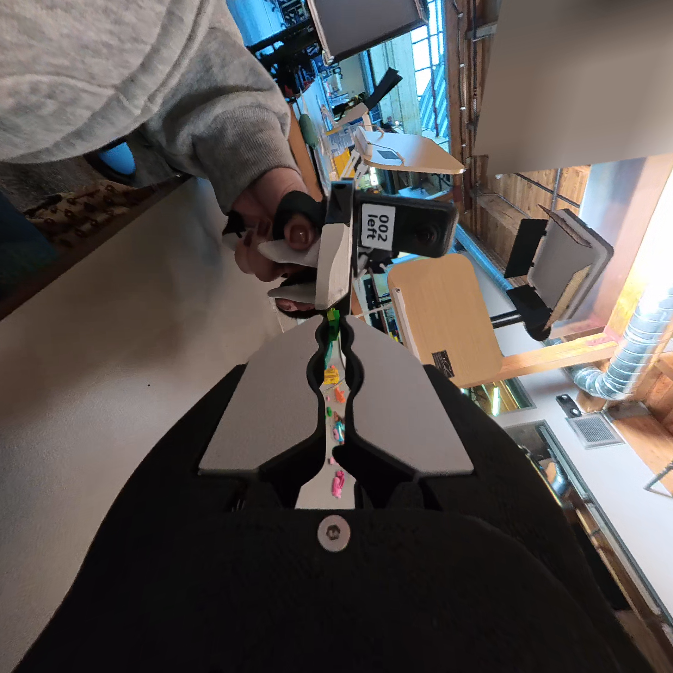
I need to know if point (374, 304) is closer than 6 m to the camera. Return a boolean. true
Determine whether point (345, 48) is positioned at a distance of less than 2 m from the camera. Return a boolean. true
Looking at this photo, is point (579, 431) farther from the camera than point (472, 0)? Return a boolean. false
Give the depth of point (599, 252) relative to the camera. Use meters. Round it. Digits only. 0.7
Work out whether point (567, 223) or point (619, 463) is the more distant one. point (619, 463)
For the log: distance between point (599, 252) and point (619, 463) (meters)? Round it. Digits only. 3.9
